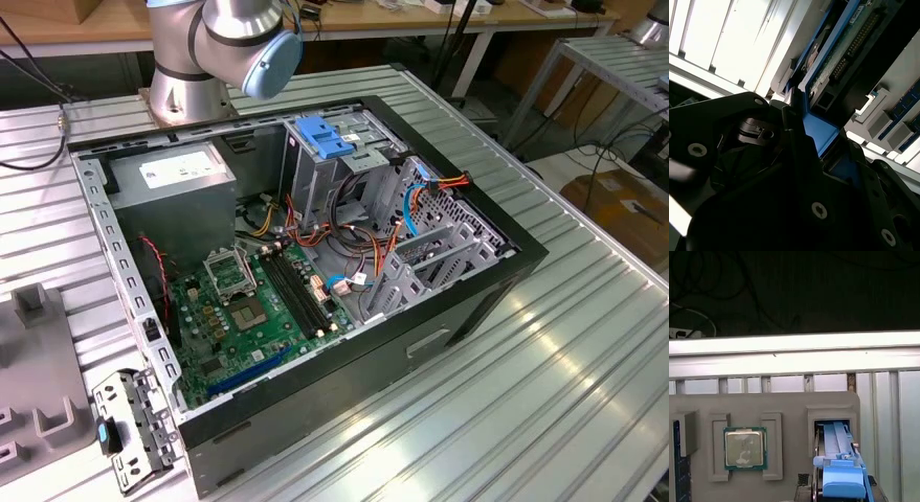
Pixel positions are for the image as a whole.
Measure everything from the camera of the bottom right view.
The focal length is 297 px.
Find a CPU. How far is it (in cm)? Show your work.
Pixel: (744, 448)
Endpoints: (723, 449), (766, 448)
Size in pixels = sqrt((766 - 723)^2 + (449 - 448)^2) = 43 px
Physical size ≈ 3.7 cm
Distance from the camera = focal length * physical size / size in pixels = 297 * 3.7 / 43 = 25.6 cm
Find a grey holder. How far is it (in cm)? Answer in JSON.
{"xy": [786, 406], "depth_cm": 26.7}
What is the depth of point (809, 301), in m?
1.095
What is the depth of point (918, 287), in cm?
110.6
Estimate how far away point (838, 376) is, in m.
0.277
